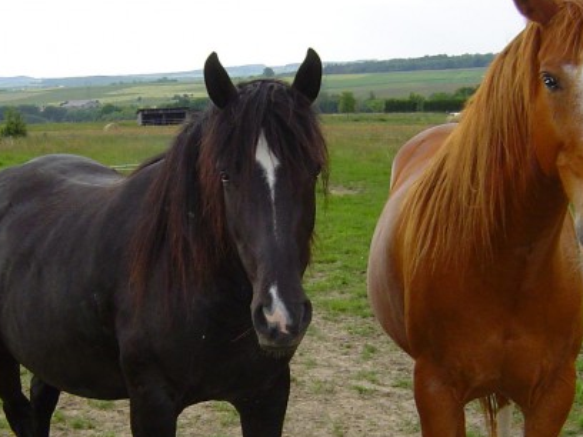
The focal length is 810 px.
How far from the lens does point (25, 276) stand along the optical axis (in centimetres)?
361

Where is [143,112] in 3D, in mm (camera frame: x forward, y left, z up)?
(39470, 7183, 5149)

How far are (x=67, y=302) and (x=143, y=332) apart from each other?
52 centimetres

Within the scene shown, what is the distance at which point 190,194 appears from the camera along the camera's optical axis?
9.72 feet

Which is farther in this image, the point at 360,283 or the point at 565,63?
the point at 360,283

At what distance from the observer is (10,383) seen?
4146 mm

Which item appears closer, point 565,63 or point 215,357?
point 565,63

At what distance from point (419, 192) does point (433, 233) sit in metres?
0.30

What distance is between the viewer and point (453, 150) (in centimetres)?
313

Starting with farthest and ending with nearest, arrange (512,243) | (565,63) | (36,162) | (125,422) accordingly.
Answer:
1. (125,422)
2. (36,162)
3. (512,243)
4. (565,63)

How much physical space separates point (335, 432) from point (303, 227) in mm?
2789

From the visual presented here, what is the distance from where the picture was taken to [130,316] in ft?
9.99

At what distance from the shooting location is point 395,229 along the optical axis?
3.75m

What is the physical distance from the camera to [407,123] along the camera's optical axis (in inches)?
1422

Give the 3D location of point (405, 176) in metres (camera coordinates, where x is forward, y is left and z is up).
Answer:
(4.77, -0.66, 0.24)

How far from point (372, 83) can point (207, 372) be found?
74693 mm

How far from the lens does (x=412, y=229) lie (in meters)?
3.28

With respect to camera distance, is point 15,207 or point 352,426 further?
point 352,426

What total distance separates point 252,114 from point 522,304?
1.17m

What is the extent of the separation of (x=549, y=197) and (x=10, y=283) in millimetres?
2390

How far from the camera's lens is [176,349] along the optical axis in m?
2.93

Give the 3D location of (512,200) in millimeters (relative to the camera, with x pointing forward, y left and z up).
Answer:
(2767, -741, 58)

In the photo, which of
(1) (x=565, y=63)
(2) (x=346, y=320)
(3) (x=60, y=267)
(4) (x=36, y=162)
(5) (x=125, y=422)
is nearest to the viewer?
(1) (x=565, y=63)
